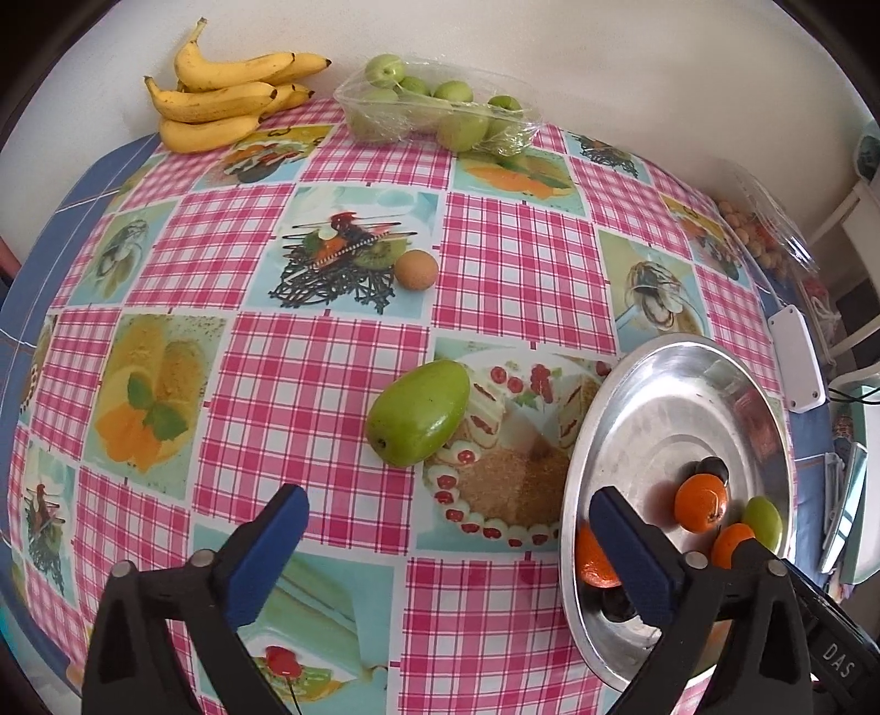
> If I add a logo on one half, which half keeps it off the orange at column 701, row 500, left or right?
left
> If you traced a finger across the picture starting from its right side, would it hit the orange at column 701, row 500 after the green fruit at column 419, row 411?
no
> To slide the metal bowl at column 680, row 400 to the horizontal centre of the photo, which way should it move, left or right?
left
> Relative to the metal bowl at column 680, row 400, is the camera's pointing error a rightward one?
no
